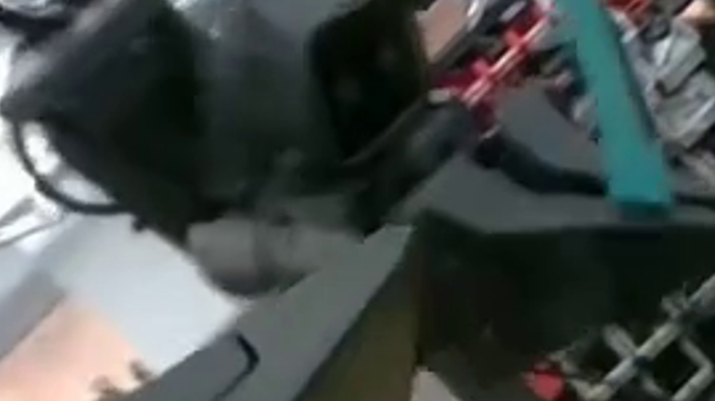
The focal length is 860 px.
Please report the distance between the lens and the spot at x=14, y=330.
About 484.5 centimetres
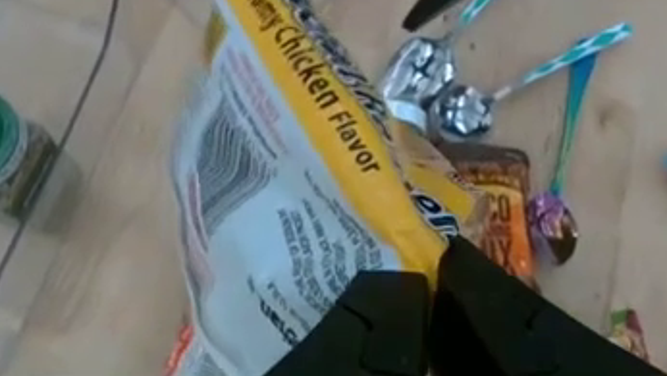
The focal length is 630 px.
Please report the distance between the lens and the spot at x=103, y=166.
About 37.8 centimetres
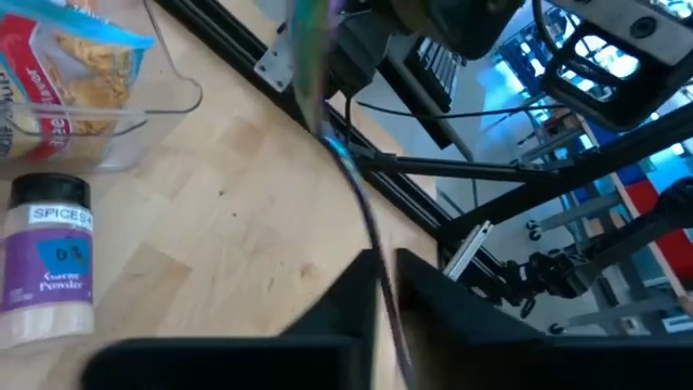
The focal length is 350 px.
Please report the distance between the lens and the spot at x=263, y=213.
About 40.9 centimetres
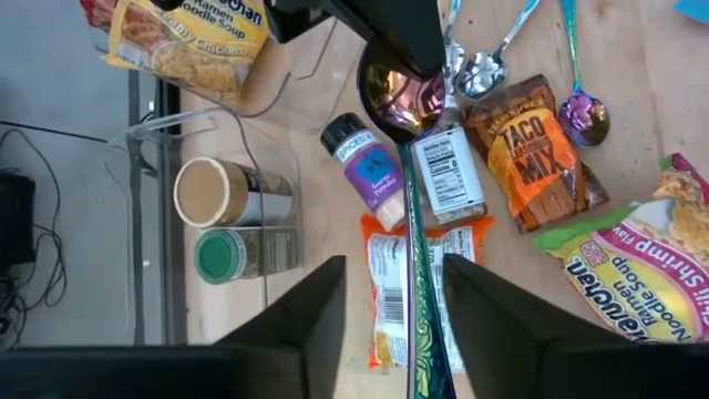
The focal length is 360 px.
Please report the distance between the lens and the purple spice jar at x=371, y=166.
About 31.4 centimetres
